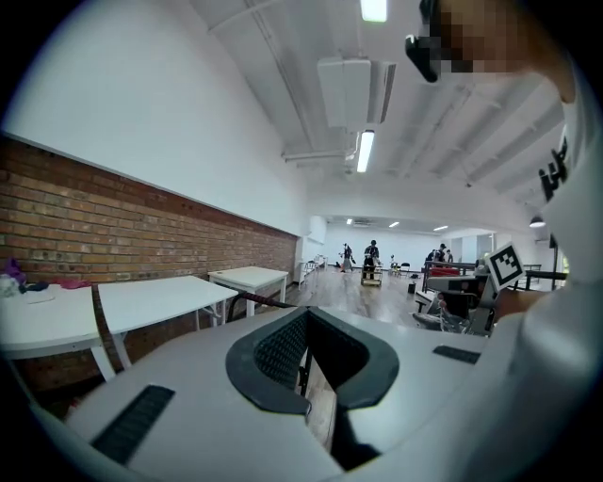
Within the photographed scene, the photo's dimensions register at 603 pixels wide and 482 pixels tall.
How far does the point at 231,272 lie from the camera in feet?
4.76

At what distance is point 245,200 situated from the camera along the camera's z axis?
1593 mm

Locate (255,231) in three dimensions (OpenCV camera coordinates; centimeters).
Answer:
(-73.7, -13.4, 208.1)

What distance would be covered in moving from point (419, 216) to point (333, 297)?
3120 millimetres

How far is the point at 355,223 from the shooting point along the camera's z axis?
5192 millimetres

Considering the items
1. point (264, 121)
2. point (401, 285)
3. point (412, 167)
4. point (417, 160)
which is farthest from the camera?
point (401, 285)

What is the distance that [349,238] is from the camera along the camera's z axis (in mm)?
5562

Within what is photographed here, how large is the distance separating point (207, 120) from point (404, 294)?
5152mm

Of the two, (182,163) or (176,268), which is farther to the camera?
(176,268)

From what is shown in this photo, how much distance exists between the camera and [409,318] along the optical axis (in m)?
1.98

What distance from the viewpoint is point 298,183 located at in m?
3.28

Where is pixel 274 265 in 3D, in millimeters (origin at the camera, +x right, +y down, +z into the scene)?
(-598, 501, 2778)

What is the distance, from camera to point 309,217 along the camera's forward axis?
4.00m

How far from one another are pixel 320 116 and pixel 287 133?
0.64 meters

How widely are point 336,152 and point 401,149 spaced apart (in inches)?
64.32

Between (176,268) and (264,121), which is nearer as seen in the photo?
(176,268)

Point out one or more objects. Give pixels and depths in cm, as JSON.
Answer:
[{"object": "trolley", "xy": [369, 274], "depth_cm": 463.3}]

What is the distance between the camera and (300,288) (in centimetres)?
358.5
